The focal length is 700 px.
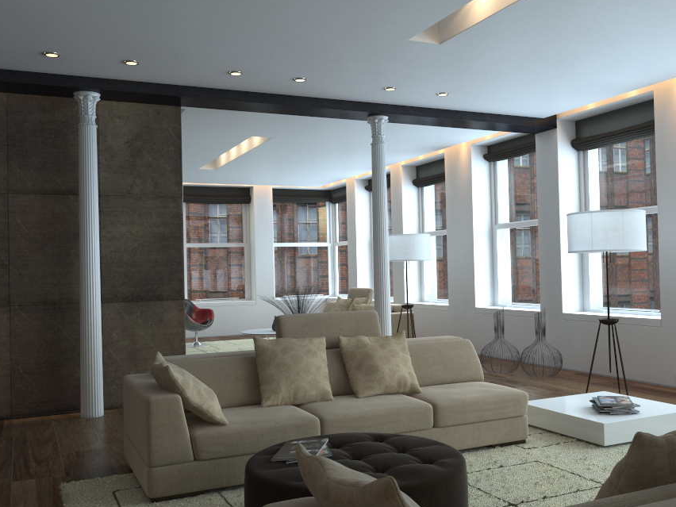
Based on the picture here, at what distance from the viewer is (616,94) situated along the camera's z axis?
284 inches

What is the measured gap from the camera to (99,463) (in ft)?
15.5

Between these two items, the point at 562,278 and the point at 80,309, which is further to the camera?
the point at 562,278

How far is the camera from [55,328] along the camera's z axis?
647cm

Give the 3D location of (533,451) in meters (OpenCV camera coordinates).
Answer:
(1.29, 1.31, 4.60)

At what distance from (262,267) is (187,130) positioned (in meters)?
6.00

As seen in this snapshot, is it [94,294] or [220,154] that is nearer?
[94,294]

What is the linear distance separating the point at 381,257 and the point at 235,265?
24.4 feet

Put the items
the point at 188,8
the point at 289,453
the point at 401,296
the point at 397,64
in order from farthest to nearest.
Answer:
the point at 401,296 → the point at 397,64 → the point at 188,8 → the point at 289,453

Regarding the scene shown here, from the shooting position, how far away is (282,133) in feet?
29.4

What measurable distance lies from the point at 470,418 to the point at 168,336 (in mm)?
3390

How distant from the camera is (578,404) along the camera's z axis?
5.29 m

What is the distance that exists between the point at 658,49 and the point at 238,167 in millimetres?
7429

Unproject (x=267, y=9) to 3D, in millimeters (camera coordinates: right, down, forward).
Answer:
(-468, -1625, 4718)

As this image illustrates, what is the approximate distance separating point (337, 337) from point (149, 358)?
2.56 metres

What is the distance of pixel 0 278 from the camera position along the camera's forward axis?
6.30 m

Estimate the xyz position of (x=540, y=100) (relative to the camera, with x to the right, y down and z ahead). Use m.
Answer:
(2.15, -1.62, 7.40)

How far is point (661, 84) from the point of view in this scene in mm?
6984

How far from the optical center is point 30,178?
21.1ft

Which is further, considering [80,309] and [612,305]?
[612,305]

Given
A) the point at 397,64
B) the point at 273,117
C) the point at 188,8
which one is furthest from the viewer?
the point at 273,117

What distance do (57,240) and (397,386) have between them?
141 inches

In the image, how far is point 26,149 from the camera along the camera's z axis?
21.1 feet
